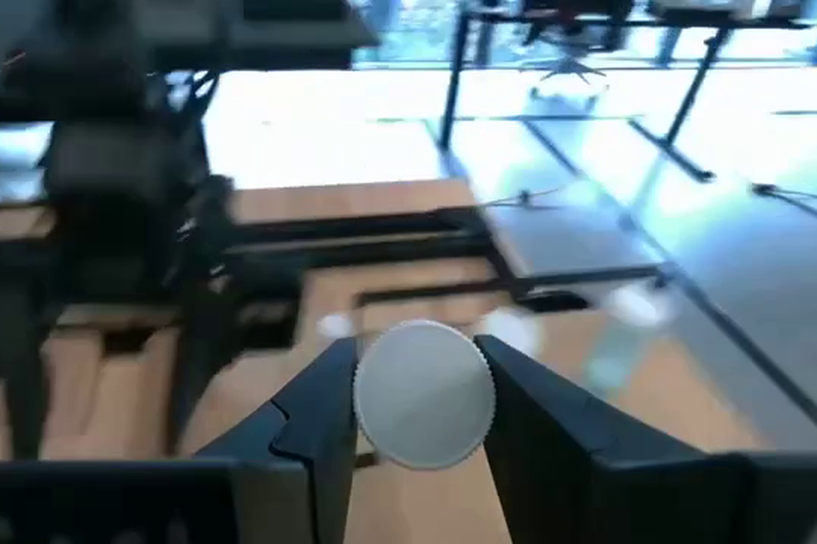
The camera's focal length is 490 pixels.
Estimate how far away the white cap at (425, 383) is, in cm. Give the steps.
Physical span ~ 2.6 cm
Edges: (425, 321), (425, 469)
Span in the image = 469 - 321 = 148 px
Distance from the camera = focal length * physical span / span in the image = 490 * 2.6 / 148 = 8.6 cm
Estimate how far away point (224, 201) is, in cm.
58.5
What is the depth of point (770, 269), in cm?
201.3
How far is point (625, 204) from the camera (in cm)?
237.2
